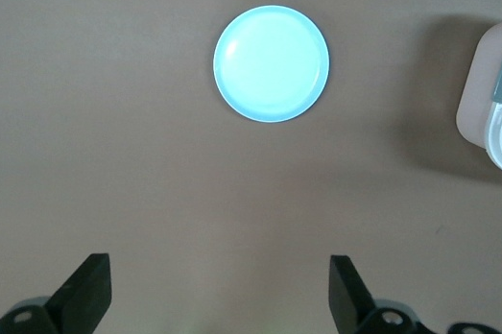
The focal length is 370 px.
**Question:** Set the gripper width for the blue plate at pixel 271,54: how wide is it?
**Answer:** 18.7 centimetres

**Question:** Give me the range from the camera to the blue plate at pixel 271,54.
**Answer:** 60.9 centimetres

